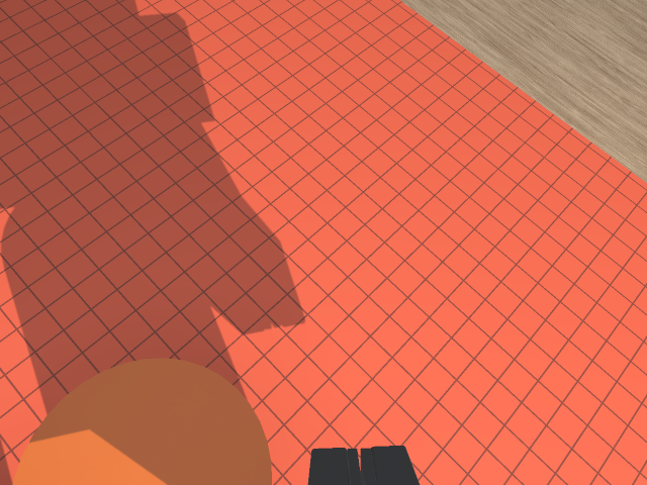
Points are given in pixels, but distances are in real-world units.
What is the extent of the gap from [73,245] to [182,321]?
4.9cm

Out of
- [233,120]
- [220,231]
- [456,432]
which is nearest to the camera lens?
[456,432]

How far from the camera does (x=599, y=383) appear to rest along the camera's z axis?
0.570 feet

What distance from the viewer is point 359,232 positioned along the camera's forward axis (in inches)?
7.45

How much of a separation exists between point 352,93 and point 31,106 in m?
0.130

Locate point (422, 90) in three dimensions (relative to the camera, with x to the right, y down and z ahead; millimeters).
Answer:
(44, -68, 223)

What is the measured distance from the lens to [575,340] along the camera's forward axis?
0.180 metres

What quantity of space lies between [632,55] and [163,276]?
62.90 inches

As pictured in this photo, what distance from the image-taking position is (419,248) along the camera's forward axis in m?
0.189

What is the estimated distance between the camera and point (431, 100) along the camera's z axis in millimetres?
221

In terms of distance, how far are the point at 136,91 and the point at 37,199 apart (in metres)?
0.060

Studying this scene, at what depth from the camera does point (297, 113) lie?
0.210 metres

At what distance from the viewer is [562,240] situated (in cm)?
19.7

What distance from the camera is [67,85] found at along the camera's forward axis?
204 mm

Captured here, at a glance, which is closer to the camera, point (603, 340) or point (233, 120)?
point (603, 340)

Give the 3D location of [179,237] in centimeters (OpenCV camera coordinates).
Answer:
(-5.2, -0.2, 18.1)

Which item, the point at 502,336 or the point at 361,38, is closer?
the point at 502,336
